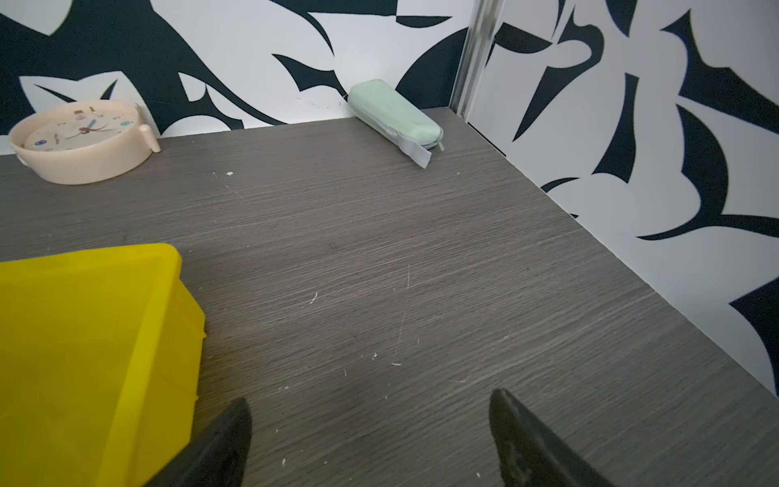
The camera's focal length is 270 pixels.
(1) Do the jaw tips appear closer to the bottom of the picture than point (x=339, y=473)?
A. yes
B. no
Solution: B
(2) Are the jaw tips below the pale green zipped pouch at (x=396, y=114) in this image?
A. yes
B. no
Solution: A
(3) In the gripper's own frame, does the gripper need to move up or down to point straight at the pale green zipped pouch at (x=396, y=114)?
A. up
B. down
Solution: A
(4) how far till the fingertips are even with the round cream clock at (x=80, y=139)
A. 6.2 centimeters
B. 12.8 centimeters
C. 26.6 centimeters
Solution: C
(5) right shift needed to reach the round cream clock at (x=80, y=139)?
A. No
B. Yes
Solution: A
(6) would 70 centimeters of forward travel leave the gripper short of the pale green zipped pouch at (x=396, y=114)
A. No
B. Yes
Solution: A
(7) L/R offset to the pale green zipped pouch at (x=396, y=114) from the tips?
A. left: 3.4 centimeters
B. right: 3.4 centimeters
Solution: B
